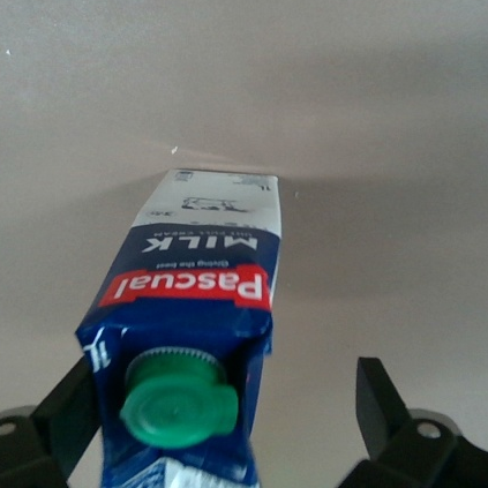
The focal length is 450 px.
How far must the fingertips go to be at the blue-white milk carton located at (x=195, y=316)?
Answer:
38 mm
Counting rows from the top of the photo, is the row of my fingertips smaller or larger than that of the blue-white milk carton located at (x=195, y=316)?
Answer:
larger
